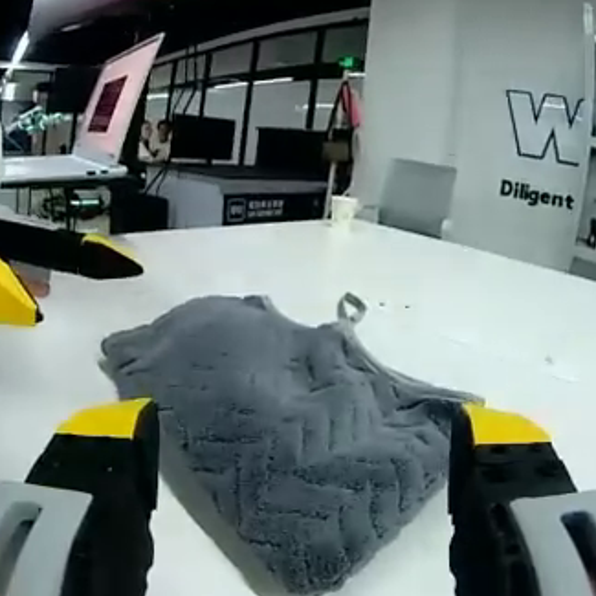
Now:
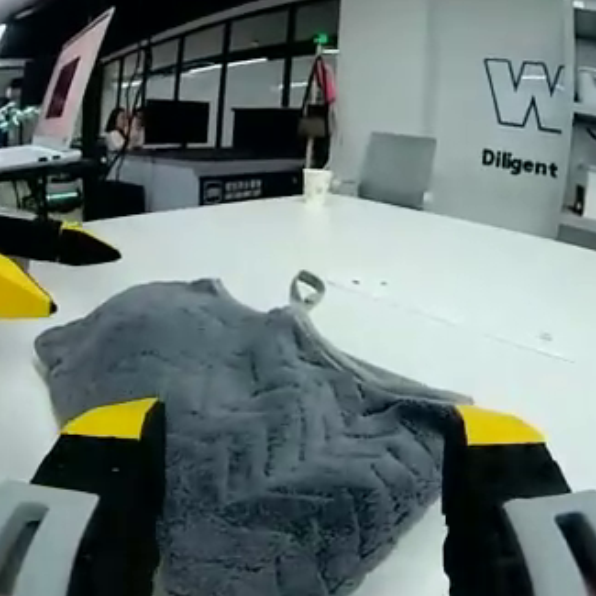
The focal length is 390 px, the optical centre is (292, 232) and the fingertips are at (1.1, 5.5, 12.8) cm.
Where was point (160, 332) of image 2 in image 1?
[231, 339]
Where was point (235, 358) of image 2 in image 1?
[291, 363]
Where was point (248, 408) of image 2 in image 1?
[310, 399]
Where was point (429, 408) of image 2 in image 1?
[450, 406]
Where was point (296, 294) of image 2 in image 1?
[343, 312]
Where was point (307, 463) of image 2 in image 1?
[358, 441]
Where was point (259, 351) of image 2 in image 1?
[315, 357]
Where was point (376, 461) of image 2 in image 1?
[409, 443]
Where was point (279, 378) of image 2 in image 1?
[334, 378]
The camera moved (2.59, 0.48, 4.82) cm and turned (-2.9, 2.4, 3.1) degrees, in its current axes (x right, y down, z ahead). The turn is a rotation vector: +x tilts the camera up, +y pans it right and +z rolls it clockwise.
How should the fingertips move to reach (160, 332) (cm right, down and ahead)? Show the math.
Match in image 1: (231, 339)
Lens distortion: too large to triangulate
Estimated depth ≈ 20.3 cm
Right of the camera ≈ -7.4 cm
Down from the camera ≈ 5.6 cm
Offset = (right, down, depth) − fingertips = (-7.4, 5.6, 20.3) − (1.1, 5.5, 12.8) = (-8.5, 0.1, 7.5) cm
Would closing now pinch that exact spot? no
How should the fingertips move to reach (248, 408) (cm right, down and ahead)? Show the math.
Match in image 1: (310, 399)
Lens distortion: too large to triangulate
Estimated depth ≈ 15.8 cm
Right of the camera ≈ -1.9 cm
Down from the camera ≈ 7.7 cm
Offset = (right, down, depth) − fingertips = (-1.9, 7.7, 15.8) − (1.1, 5.5, 12.8) = (-3.0, 2.2, 3.0) cm
Would closing now pinch that exact spot? no
